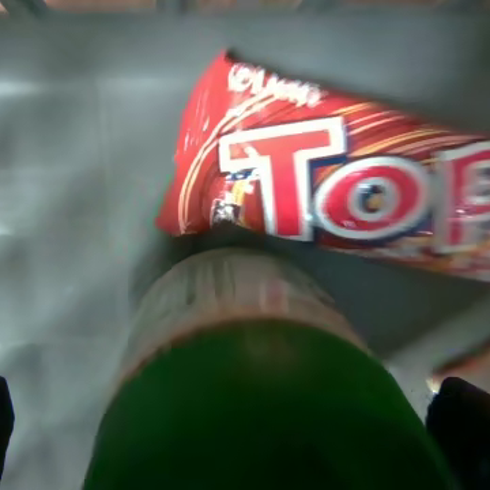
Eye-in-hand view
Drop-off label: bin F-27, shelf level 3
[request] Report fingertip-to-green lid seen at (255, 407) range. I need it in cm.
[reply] ~3.1 cm
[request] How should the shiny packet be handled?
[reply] Grip it gently so the wrapper doesn't tear and the contents aren't crushed.
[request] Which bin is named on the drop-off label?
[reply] F-27
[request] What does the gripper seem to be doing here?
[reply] Picking up or placing small items
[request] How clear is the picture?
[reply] Rather blurry, especially up close
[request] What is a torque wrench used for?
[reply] It tightens a bolt or nut to a set amount of turning force.
